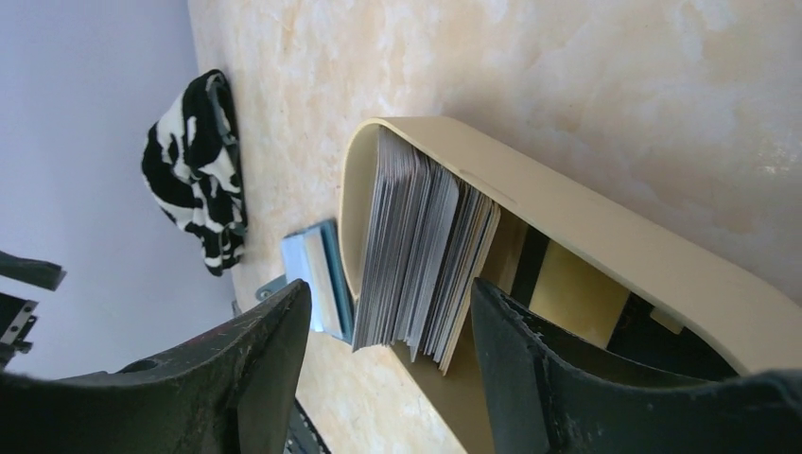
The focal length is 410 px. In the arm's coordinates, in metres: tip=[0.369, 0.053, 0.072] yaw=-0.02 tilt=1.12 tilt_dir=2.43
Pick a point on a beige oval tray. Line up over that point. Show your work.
Beige oval tray: at (741, 316)
Going straight down, the gripper lands at: (428, 277)
Offset right in the picture: about 0.092 m
Offset up in the picture: about 0.019 m (measured parallel to the ground, though from here the point appears below the landing spot)
Picture right, in the arm's axes = (cos(yaw), sin(yaw)) = (cos(-0.02), sin(-0.02)) = (1.000, -0.020)
Picture up, in the arm's axes = (-sin(yaw), cos(yaw)) = (0.020, 1.000)
Move = offset right * picture right + offset up * picture up = 0.092 * (1.000, -0.020) + 0.019 * (0.020, 1.000) = (0.092, 0.017) m
New position = tip + move = (0.369, 0.053) + (0.092, 0.017) = (0.461, 0.070) m
Length of the move = sqrt(0.092^2 + 0.017^2) = 0.094 m
Lined up before the move (within 0.02 m)? 0.094 >= 0.02, so no
